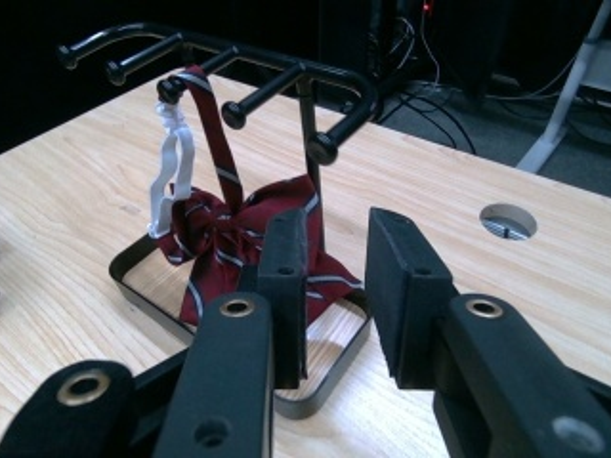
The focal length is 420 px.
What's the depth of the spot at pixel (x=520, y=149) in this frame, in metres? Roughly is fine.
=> Maybe 1.60 m.
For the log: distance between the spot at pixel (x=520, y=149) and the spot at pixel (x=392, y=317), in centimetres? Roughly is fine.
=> Estimated: 175 cm.
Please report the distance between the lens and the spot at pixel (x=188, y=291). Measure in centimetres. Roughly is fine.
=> Approximately 31 cm.
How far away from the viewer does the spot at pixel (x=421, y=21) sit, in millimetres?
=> Roughly 1826 mm.
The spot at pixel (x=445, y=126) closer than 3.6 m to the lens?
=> Yes.
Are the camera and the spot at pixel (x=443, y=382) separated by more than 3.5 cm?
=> Yes.
